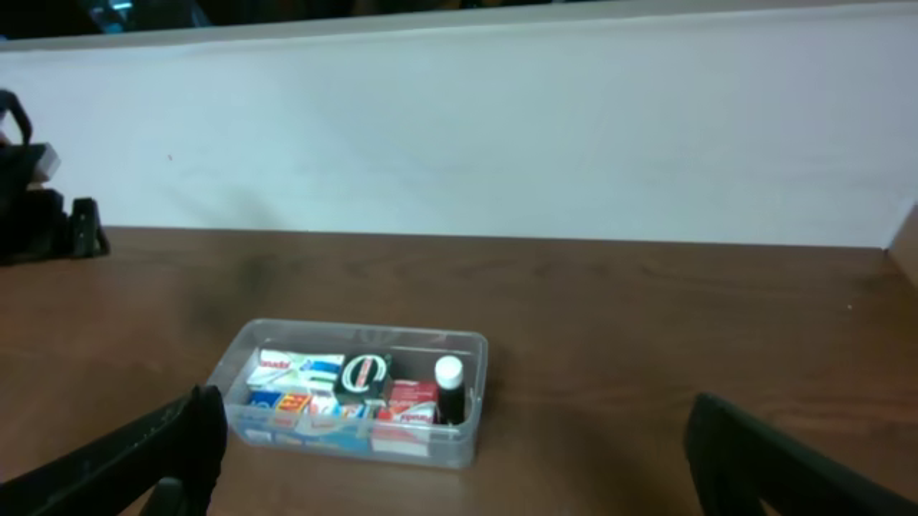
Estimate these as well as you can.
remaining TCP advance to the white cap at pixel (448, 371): 33 centimetres
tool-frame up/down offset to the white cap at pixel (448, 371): down by 25 centimetres
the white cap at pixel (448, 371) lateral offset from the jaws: left by 1 centimetre
